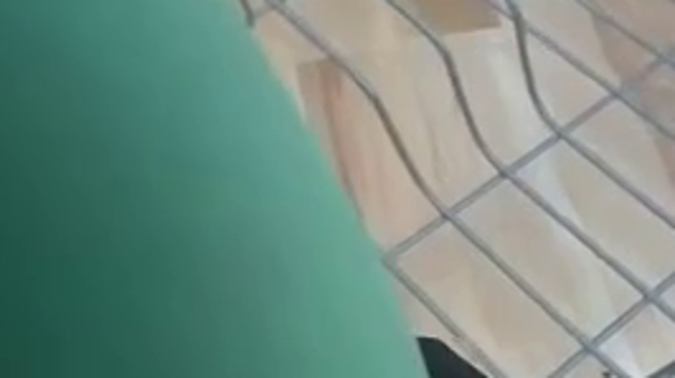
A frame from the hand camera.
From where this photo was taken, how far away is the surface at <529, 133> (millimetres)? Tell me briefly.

The range from the camera to the surface at <529, 133> is 324mm.

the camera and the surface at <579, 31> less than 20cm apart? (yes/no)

no

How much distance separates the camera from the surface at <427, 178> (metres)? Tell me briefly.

The surface at <427, 178> appears at a camera distance of 0.310m.

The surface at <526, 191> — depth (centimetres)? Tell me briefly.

The surface at <526, 191> sits 30.0cm from the camera.

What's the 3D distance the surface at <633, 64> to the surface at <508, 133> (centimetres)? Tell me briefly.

As the crow flies, the surface at <633, 64> to the surface at <508, 133> is 6.5cm.

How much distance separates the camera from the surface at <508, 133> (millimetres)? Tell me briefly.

The distance from the camera to the surface at <508, 133> is 324mm.

